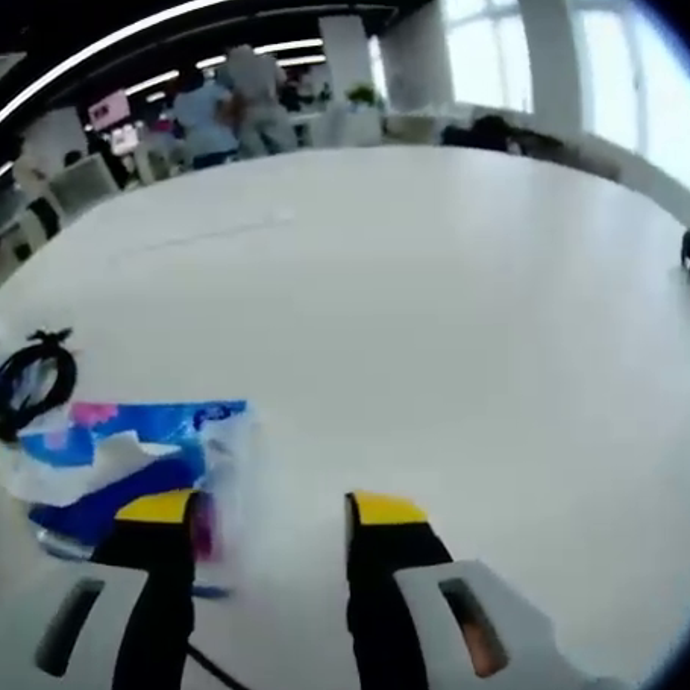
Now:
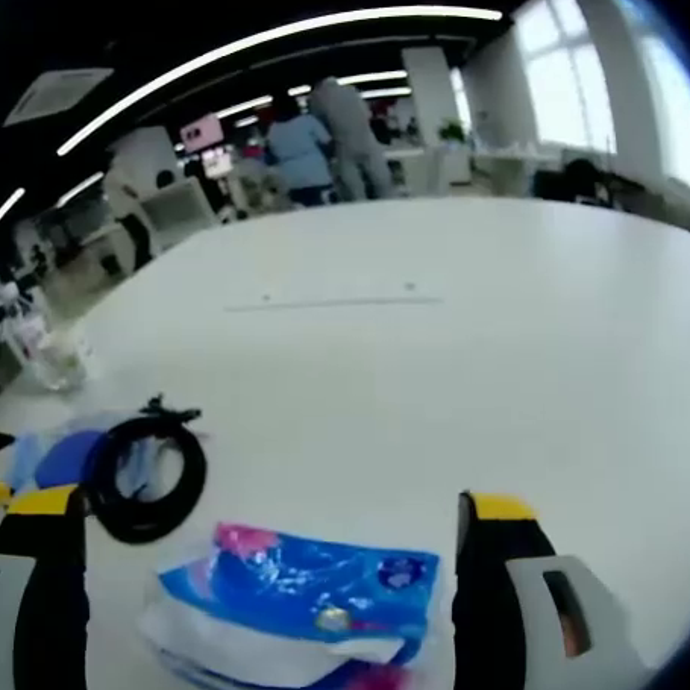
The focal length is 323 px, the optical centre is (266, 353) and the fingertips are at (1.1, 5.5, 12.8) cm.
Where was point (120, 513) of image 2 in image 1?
[10, 423]
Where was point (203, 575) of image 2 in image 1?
[58, 441]
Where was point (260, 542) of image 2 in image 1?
[105, 412]
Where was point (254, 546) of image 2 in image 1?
[101, 417]
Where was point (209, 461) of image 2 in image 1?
[80, 369]
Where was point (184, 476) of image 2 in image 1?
[56, 382]
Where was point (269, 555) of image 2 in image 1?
[110, 421]
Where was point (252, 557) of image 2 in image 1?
[98, 424]
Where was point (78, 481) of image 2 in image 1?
out of view
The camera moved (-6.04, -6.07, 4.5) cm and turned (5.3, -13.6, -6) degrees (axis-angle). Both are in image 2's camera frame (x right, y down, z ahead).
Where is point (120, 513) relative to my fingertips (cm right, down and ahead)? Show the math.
In image 1: (10, 423)
Lens distortion: too large to triangulate
Depth by eye: about 20.5 cm
Right of the camera: about -11.1 cm
Down from the camera: about 12.1 cm
Offset = (right, down, depth) - fingertips = (-11.1, 12.1, 20.5) - (1.1, 5.5, 12.8) = (-12.2, 6.6, 7.7) cm
Is that point where the fingertips would close? no
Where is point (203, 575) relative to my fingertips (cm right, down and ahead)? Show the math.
In image 1: (58, 441)
Lens distortion: too large to triangulate
Depth by eye: about 13.9 cm
Right of the camera: about -3.3 cm
Down from the camera: about 11.8 cm
Offset = (right, down, depth) - fingertips = (-3.3, 11.8, 13.9) - (1.1, 5.5, 12.8) = (-4.4, 6.3, 1.1) cm
Is that point where the fingertips would close? no
